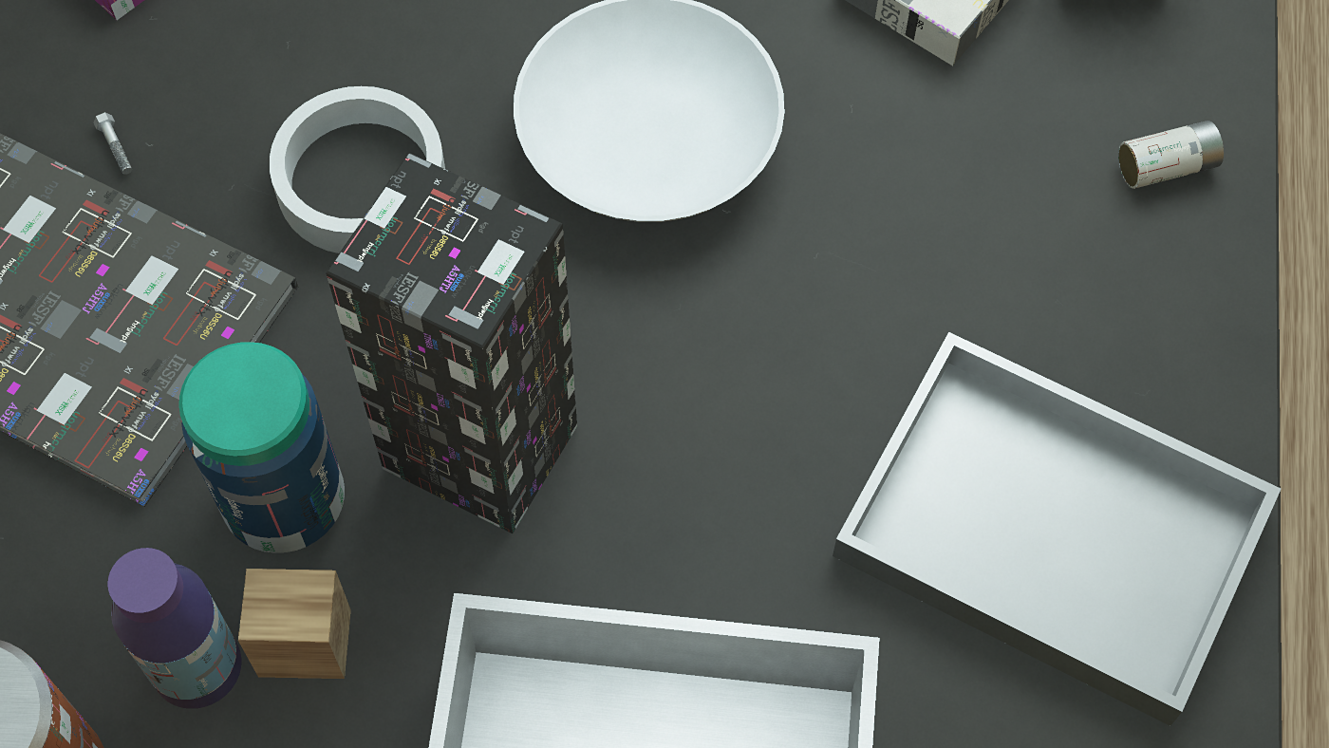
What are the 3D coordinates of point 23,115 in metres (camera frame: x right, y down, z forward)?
(-0.356, -0.144, 1.123)

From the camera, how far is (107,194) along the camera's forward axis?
3.567ft

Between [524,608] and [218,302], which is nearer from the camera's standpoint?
[524,608]

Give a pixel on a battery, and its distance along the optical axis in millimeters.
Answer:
(1170, 154), 1089 millimeters

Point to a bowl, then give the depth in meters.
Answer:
(648,108), 1.124 meters

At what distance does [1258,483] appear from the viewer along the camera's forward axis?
1.00 meters

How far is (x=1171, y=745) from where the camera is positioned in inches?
38.16

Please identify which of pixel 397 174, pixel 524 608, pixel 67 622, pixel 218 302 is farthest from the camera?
pixel 218 302

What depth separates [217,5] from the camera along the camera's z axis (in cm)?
115.7

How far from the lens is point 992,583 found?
3.287ft

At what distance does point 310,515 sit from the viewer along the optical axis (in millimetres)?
980

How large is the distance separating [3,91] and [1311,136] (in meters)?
1.56

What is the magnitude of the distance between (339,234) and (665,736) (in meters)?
0.32

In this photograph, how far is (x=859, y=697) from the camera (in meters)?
0.92

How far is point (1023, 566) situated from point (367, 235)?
37.3 centimetres

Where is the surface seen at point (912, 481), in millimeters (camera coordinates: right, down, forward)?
(126, 55, 1026)

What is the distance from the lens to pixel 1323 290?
2.16m

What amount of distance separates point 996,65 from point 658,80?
7.53 inches
